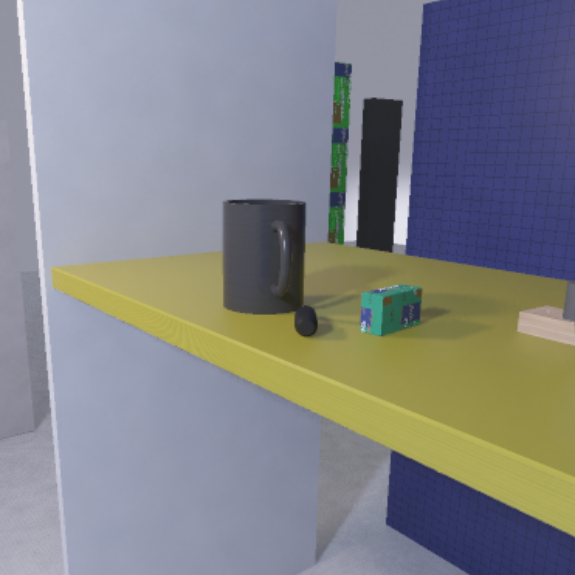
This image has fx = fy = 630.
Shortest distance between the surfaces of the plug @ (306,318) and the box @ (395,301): 0.037 m
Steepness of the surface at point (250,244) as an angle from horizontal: 90°
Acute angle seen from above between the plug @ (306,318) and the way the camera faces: 0°
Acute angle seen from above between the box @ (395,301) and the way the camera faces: 43°
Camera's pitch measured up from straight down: 79°
